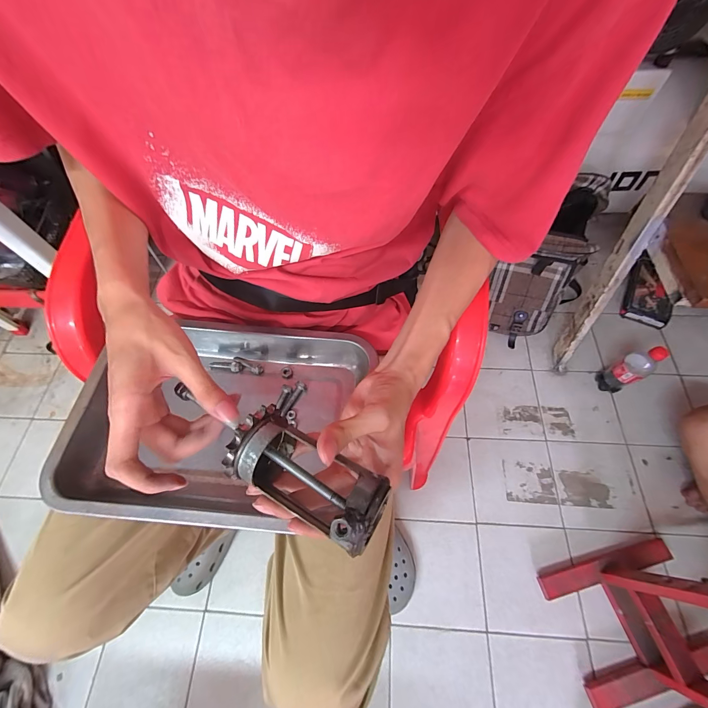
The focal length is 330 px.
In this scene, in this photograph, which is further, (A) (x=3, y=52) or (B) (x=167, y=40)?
(A) (x=3, y=52)

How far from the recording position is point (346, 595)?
305 mm

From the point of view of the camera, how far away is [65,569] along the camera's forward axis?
31.3cm

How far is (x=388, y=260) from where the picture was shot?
17.16 inches

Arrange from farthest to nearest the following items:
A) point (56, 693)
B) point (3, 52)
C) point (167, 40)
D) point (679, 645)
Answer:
1. point (56, 693)
2. point (679, 645)
3. point (3, 52)
4. point (167, 40)

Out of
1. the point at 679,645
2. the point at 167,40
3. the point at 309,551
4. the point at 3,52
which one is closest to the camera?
the point at 167,40

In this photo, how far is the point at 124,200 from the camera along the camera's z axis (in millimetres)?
314

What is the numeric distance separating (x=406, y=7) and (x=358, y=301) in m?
0.296

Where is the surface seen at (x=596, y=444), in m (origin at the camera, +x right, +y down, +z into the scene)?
(0.663, 0.247, 0.907)

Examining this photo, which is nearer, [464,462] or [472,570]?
[472,570]

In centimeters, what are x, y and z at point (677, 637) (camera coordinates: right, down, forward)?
(62.0, 54.3, 63.7)

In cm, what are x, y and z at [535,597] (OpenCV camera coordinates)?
(41.0, 55.0, 75.1)

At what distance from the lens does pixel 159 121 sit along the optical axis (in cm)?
23.3

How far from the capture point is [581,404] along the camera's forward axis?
3.149 ft

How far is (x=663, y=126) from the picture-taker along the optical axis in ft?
2.773

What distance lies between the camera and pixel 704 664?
71.2cm

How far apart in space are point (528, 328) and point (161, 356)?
0.987m

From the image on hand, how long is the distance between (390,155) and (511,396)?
89.5cm

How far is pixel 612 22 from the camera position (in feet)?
0.516

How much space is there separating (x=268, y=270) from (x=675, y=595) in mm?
840

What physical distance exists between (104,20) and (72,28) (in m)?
0.033

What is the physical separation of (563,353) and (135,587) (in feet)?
3.473

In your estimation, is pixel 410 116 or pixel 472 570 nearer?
pixel 410 116
